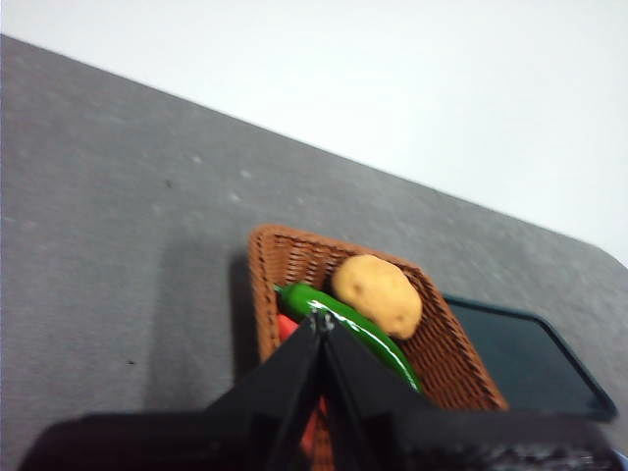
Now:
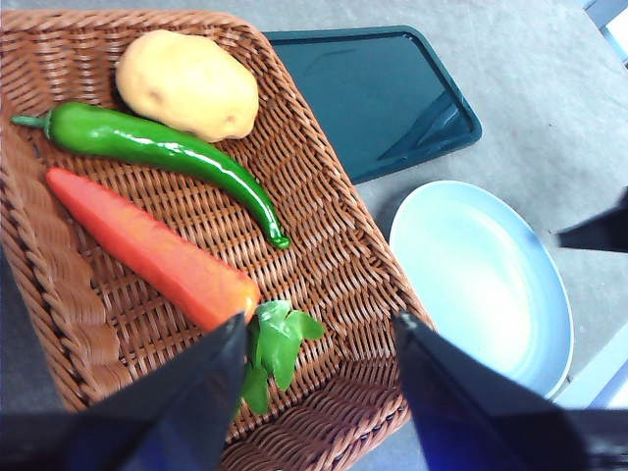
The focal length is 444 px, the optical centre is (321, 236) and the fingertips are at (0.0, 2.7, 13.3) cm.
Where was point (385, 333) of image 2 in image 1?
out of view
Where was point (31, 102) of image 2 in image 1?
[275, 280]
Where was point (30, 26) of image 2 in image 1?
[295, 237]
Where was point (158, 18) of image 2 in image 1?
[364, 250]
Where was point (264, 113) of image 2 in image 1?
[424, 328]
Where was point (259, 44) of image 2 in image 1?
[425, 281]
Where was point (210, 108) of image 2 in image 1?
[389, 304]
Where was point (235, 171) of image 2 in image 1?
[398, 355]
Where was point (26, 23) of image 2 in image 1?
[294, 235]
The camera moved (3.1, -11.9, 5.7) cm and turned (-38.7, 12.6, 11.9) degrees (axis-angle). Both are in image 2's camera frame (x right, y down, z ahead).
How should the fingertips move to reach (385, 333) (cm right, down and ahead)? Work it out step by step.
Match in image 1: out of view, so can't triangulate
Depth by eye ≈ 29.4 cm
Right of the camera = (x − centre x) × depth / focal length = (385 − 321) × 29.4 / 444 = 4.2 cm
Down from the camera = (y − centre y) × depth / focal length = (333 − 236) × 29.4 / 444 = 6.4 cm
Offset = (right, down, depth) − fingertips = (4.2, 6.4, 29.4) − (0.0, 2.7, 13.3) = (4.2, 3.7, 16.1) cm
Would closing now pinch that exact spot? no
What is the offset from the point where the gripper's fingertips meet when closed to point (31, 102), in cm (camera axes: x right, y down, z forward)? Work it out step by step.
Match in image 1: (275, 280)
Lens distortion: small
Without the rotation = (275, 280) rotated by (38.7, -12.6, -11.9) degrees = (126, -34)
Parallax in y = -34 − 102 = -136 px
Pixels from centre = -34 − 236 = -270 px
Depth = (focal length × move down − pixels from centre × move ahead) / parallax = (444 × (-11.9) − (-270) × 5.7) / (-136) = (-5283.6 − (-1539)) / (-136) = -3744.6 / (-136) = 27.5 cm
Right of the camera ≈ -17.8 cm
Down from the camera ≈ -8.2 cm
Offset = (right, down, depth) − fingertips = (-17.8, -8.2, 27.5) − (0.0, 2.7, 13.3) = (-17.8, -10.9, 14.2) cm
Would closing now pinch that exact spot? no
